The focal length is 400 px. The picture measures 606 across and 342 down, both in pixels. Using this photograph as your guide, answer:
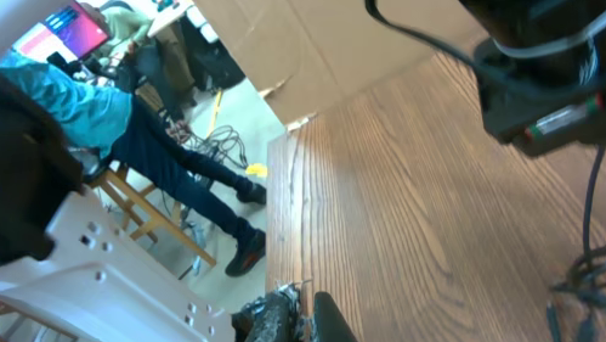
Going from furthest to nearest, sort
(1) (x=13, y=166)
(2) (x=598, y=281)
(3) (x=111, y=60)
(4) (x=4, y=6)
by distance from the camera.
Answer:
(3) (x=111, y=60) > (2) (x=598, y=281) > (1) (x=13, y=166) > (4) (x=4, y=6)

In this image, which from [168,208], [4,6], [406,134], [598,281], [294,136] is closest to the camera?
[4,6]

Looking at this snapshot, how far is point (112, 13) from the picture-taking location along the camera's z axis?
11.083ft

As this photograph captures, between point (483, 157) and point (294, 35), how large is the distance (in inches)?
16.14

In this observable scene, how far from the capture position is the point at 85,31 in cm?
254.5

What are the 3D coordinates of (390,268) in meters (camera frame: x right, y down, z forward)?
(0.113, 0.125, 0.509)

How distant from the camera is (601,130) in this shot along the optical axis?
0.159m

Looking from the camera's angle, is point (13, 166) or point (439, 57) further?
point (439, 57)

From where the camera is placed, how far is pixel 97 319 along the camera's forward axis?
26.2 centimetres

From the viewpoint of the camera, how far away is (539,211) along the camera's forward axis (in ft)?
1.490

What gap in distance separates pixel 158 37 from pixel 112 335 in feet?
11.973

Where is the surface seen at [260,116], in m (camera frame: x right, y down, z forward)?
(-0.315, -0.409, 2.949)

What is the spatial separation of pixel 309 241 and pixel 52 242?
43.1 centimetres

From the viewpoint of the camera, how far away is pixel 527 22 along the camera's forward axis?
134 millimetres

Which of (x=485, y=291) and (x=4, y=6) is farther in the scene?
(x=485, y=291)

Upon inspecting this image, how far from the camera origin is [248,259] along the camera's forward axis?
1.873 meters

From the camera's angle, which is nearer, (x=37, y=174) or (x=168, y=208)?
(x=37, y=174)

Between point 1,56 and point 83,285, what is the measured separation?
149 millimetres

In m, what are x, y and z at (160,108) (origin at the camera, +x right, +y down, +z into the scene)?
(-1.300, -0.569, 3.625)

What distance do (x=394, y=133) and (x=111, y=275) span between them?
1.754 ft

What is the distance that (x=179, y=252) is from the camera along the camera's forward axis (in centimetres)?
222.2

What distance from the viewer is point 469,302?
16.87 inches

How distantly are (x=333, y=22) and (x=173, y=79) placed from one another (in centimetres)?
324.6
